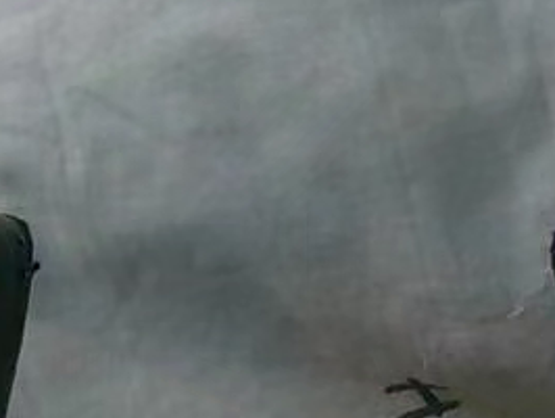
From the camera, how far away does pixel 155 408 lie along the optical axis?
0.214 metres

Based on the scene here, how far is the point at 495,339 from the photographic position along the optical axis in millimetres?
196

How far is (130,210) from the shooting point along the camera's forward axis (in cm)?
19.7

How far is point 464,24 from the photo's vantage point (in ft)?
0.576

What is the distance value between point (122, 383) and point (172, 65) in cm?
8.1

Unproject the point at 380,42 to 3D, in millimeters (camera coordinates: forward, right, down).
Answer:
(179, 22, -35)

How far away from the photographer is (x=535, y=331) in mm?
192

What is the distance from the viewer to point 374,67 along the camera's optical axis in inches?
7.08

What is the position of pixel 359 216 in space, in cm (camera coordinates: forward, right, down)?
(18.8, 1.8, 0.2)

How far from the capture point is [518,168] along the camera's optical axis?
0.585 ft

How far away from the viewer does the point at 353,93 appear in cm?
18.1

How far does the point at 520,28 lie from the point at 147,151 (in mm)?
85

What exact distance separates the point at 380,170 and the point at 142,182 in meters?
0.054

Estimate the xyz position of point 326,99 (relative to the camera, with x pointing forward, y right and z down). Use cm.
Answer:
(18.3, 1.1, -2.4)

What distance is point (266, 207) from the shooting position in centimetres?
19.1

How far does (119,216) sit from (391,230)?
0.205ft
